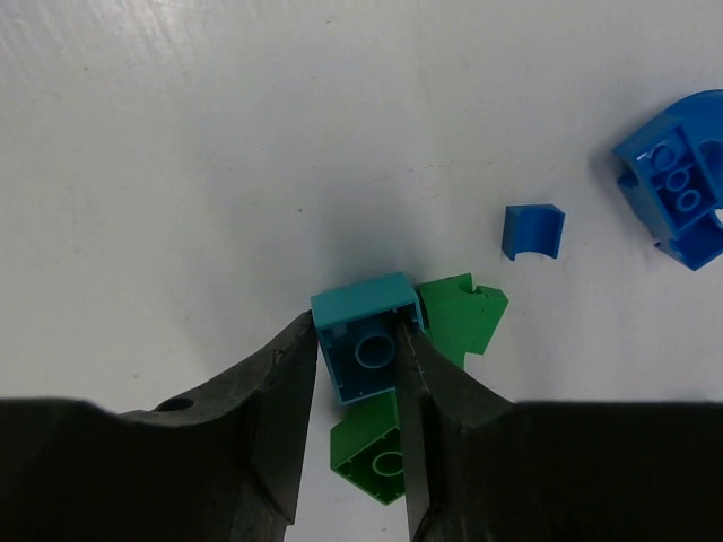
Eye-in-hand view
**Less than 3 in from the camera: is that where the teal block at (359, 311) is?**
no

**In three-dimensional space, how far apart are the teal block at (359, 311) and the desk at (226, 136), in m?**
The distance is about 0.064 m.

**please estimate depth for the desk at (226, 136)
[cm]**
It's 12.7 cm away.

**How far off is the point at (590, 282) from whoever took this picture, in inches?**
About 6.3 in.

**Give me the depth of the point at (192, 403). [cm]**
7.5 cm, roughly.

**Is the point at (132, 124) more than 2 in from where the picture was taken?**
yes

